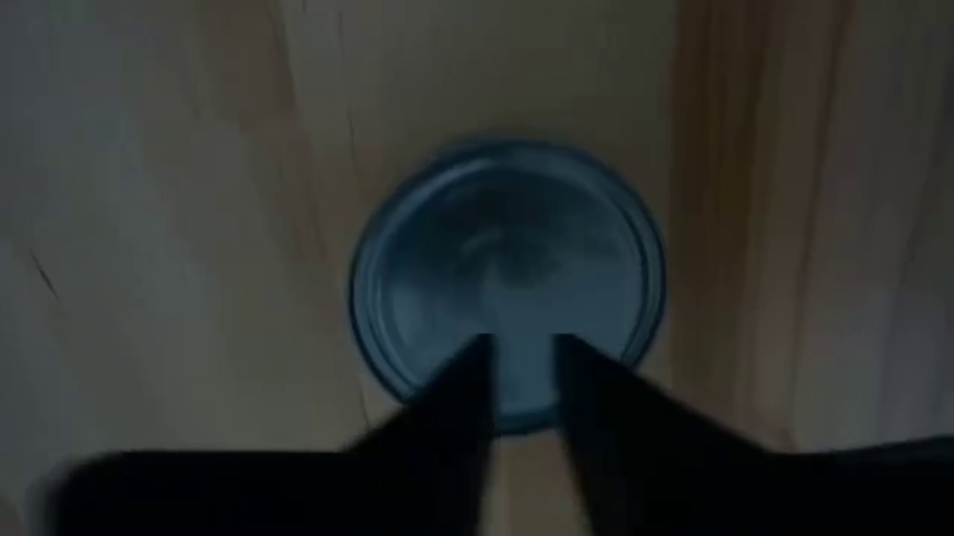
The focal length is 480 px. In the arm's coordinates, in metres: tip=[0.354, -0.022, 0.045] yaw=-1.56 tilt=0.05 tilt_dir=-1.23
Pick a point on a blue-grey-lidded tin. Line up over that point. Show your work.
Blue-grey-lidded tin: at (509, 283)
Where the gripper would land: (508, 294)
Error right in the picture ≈ 0.000 m
Error up in the picture ≈ 0.003 m
Picture right, in the arm's axes = (cos(yaw), sin(yaw)) = (cos(-1.56), sin(-1.56)) = (0.011, -1.000)
Picture up, in the arm's axes = (-sin(yaw), cos(yaw)) = (1.000, 0.011)
Move = error right × picture right + error up × picture up = 0.000 × (0.011, -1.000) + 0.003 × (1.000, 0.011) = (0.003, 0.000) m
Goal = tip + move = (0.354, -0.022) + (0.003, 0.000) = (0.357, -0.022) m
Length of the move = √(0.003² + 0.000²) = 0.003 m
Lined up before the move (within 0.02 m)? 0.003 < 0.02, so yes
